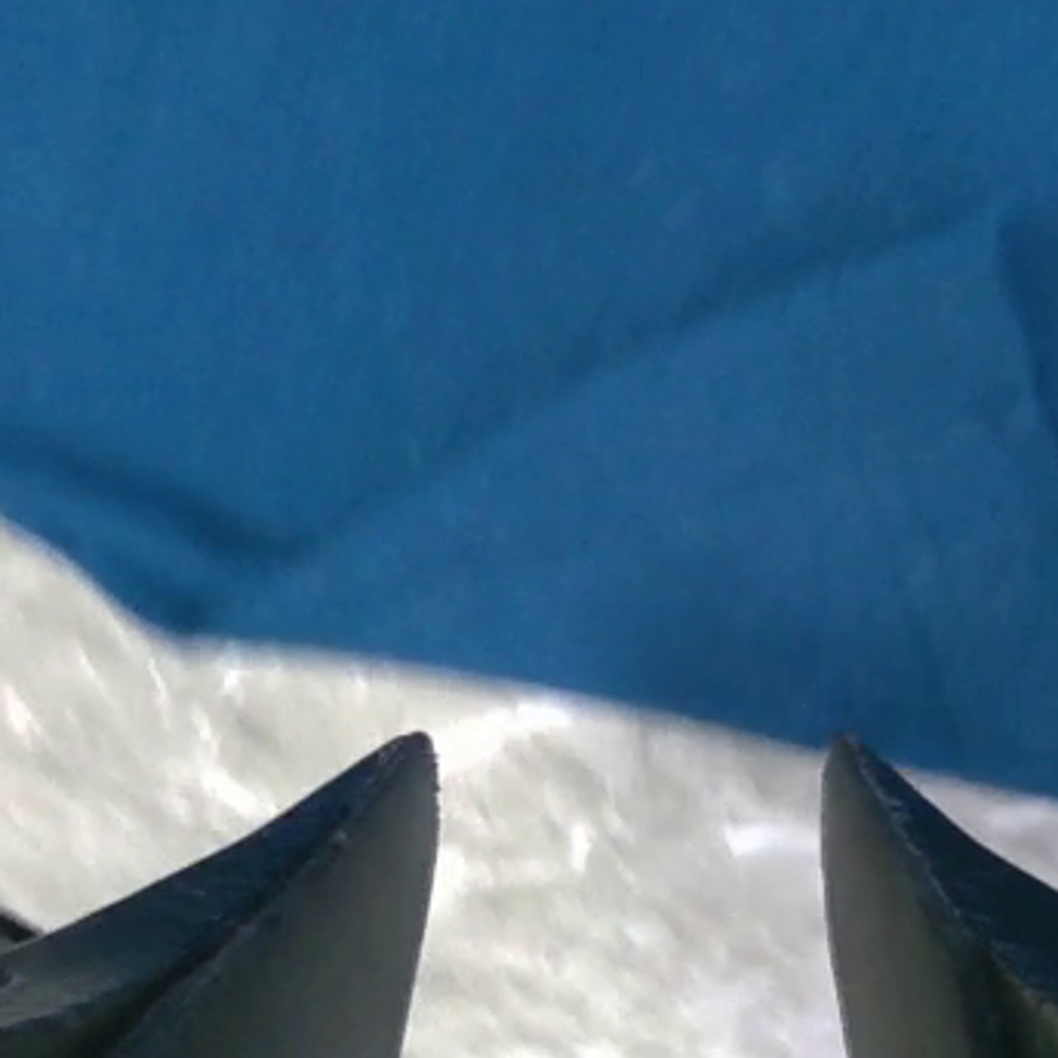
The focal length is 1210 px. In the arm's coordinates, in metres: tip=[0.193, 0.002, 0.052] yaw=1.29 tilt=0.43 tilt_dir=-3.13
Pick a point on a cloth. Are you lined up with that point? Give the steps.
Cloth: at (939, 321)
Going straight down, the gripper lands at: (674, 603)
Offset right in the picture ≈ 0.037 m
Offset up in the picture ≈ 0.046 m
Picture right, in the arm's axes = (cos(yaw), sin(yaw)) = (cos(1.29), sin(1.29)) = (0.277, 0.961)
Picture up, in the arm's axes = (-sin(yaw), cos(yaw)) = (-0.961, 0.277)
Move = offset right × picture right + offset up × picture up = 0.037 × (0.277, 0.961) + 0.046 × (-0.961, 0.277) = (-0.034, 0.048) m
Goal = tip + move = (0.193, 0.002) + (-0.034, 0.048) = (0.159, 0.050) m
Length of the move = √((-0.034)² + 0.048²) = 0.059 m
Lined up (within 0.02 m)? 0.059 ≥ 0.02, so no
